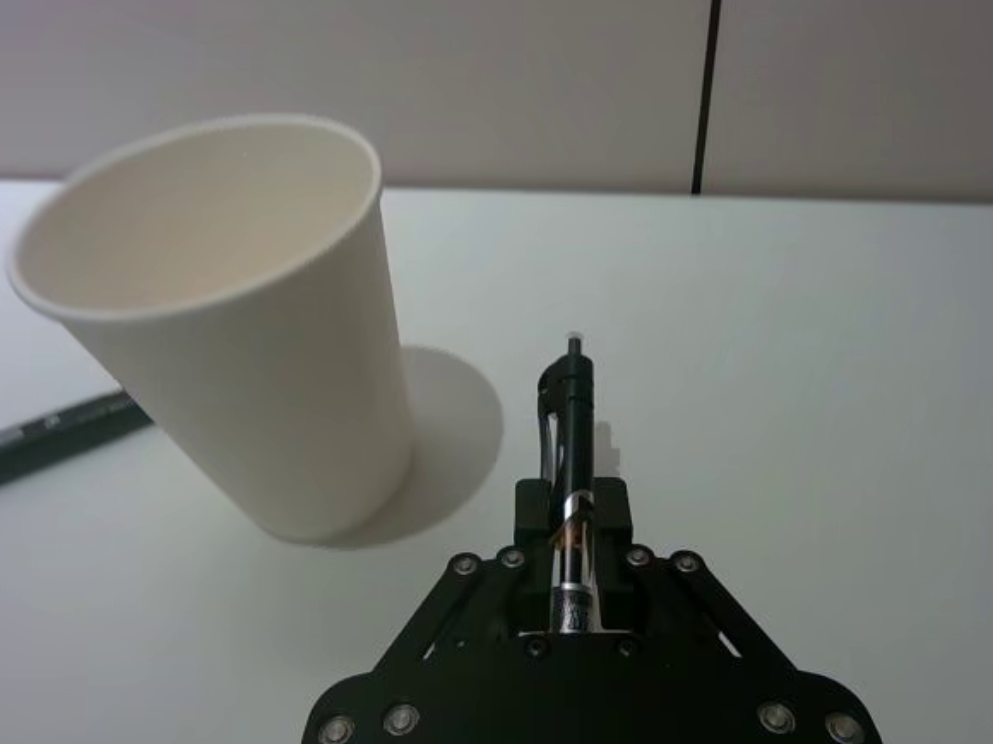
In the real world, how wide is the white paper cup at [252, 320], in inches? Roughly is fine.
3 in, roughly.
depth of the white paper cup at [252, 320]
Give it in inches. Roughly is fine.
About 6 in.
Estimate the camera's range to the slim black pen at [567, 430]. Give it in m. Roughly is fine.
0.17 m from the camera.
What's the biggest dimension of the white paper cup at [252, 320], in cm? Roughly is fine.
It comes to about 12 cm.
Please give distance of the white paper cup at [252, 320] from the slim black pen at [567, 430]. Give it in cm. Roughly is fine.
Around 8 cm, point to point.
